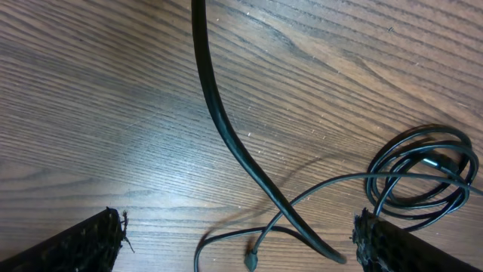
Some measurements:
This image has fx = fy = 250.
gripper pushed 71 mm where it points... still short of the small plug located at [250, 257]?
1) No
2) Yes
2
Up or down in my own frame, to aim at the small plug located at [250, 257]?
1) down
2) up
1
In this picture, the small plug located at [250, 257] is left of the gripper or right?
1) right
2) left
1
